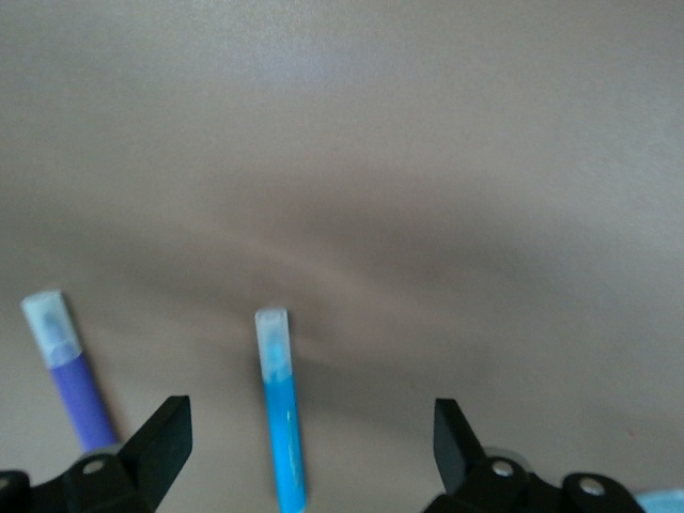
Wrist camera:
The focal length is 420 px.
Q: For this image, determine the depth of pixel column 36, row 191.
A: 18.9cm
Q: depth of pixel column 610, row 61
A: 16.8cm
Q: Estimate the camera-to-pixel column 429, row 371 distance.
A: 21.7cm
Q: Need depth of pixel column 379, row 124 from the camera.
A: 17.7cm
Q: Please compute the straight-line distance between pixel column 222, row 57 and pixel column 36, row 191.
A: 10.7cm
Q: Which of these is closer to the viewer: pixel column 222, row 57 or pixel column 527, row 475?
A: pixel column 527, row 475
